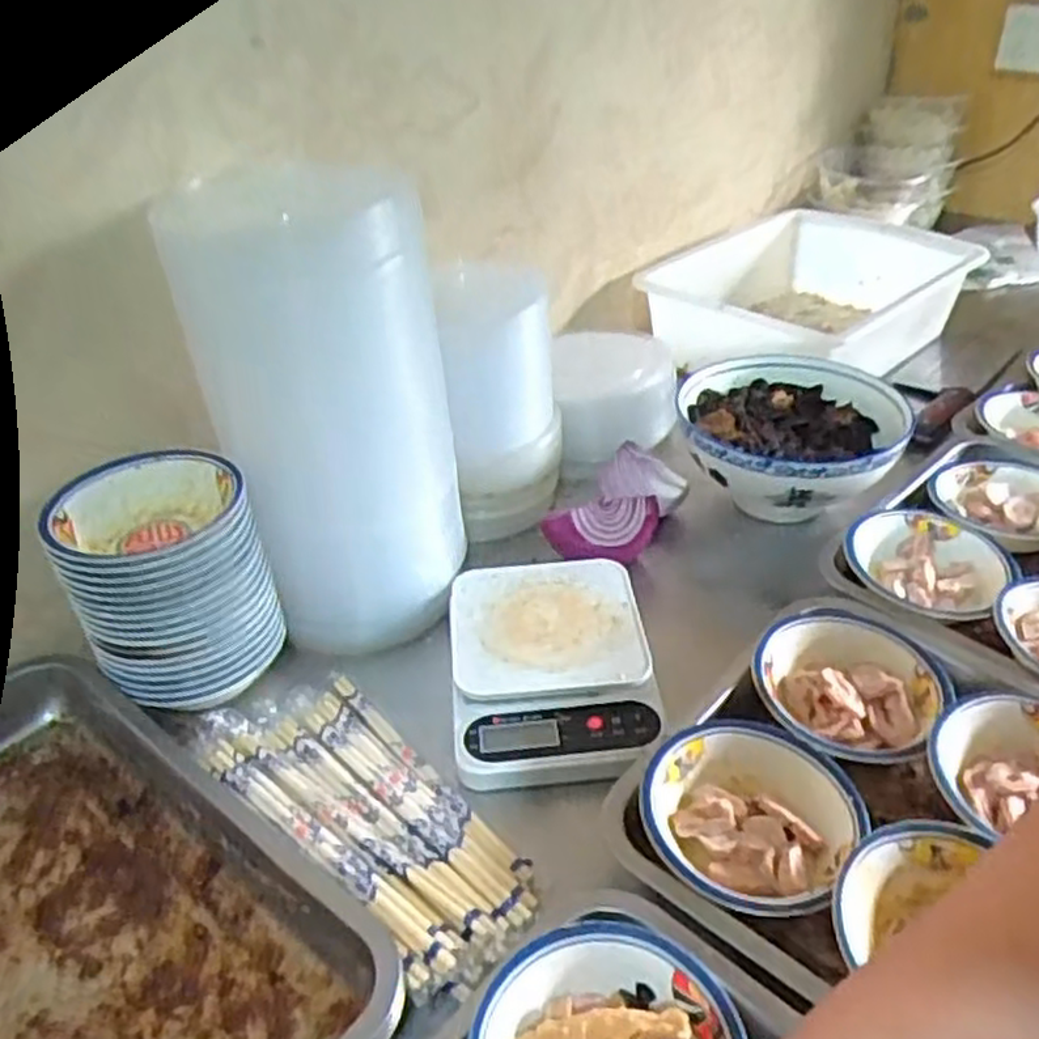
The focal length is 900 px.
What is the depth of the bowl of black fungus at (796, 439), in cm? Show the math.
Edge pixels: (677, 420), (916, 420)
True size ≈ 21.8 cm
Apparent size = 916 − 677 = 239 px
Distance = focal length × true size ÷ apparent size = 900 × 21.8 ÷ 239 = 82.1 cm
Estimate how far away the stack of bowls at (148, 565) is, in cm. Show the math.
Edge pixels: (124, 456), (209, 709)
True size ≈ 19.2 cm
Apparent size = √((209 − 124)² + (709 − 456)²) = 267 px
Distance = focal length × true size ÷ apparent size = 900 × 19.2 ÷ 267 = 64.7 cm
